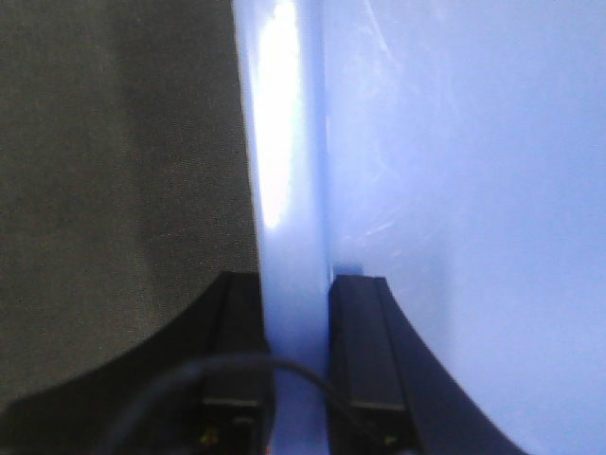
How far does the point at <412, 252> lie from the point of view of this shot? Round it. 6 inches
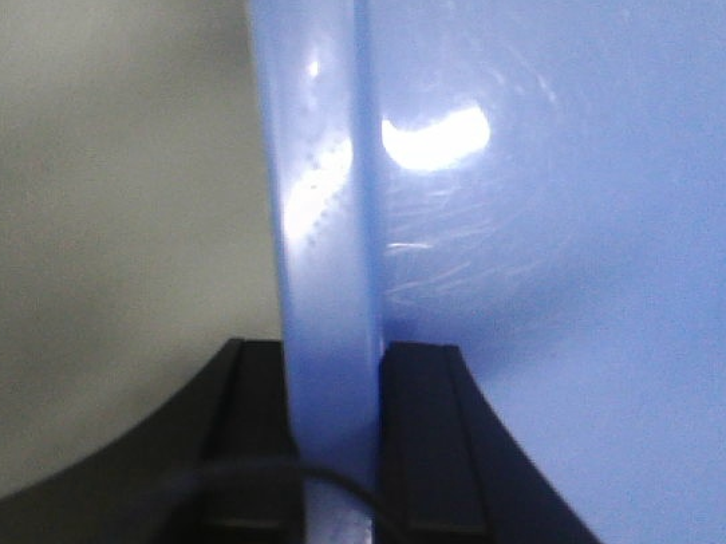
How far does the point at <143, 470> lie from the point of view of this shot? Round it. 3 inches
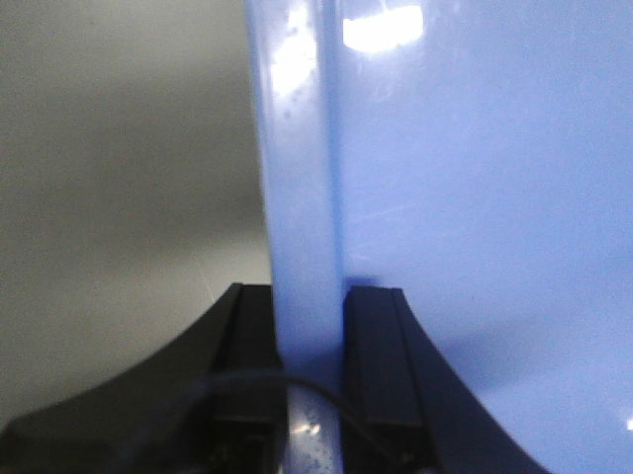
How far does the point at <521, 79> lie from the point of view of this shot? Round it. 5 inches
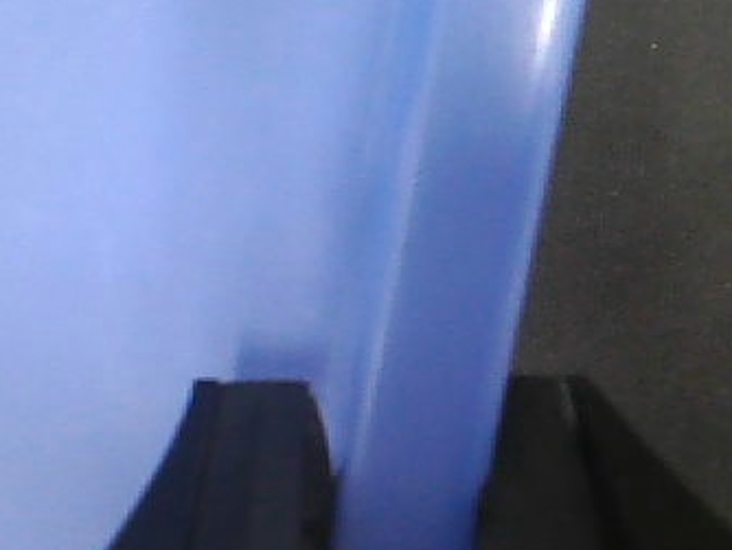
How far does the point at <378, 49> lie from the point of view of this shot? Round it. 5 inches
